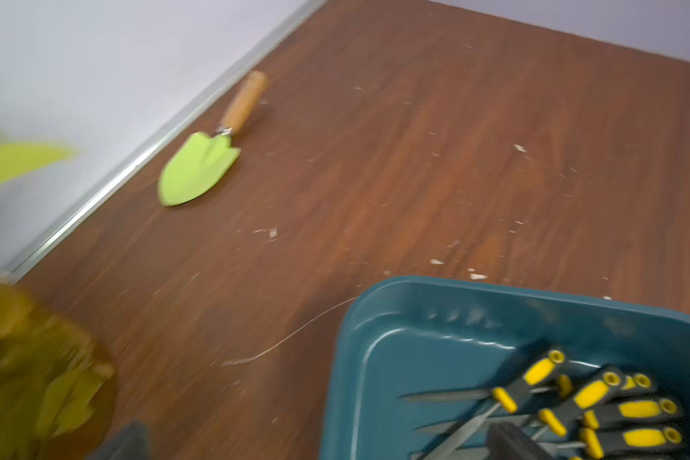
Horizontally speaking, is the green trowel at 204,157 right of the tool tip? No.
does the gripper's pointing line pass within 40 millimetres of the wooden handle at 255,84 No.
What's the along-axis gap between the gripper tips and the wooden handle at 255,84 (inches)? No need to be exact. 15 inches.
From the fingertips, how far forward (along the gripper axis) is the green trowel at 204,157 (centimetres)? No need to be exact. 33 centimetres.
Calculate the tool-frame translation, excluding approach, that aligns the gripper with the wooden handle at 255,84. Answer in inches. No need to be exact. Left by 3 inches; up by 2 inches.
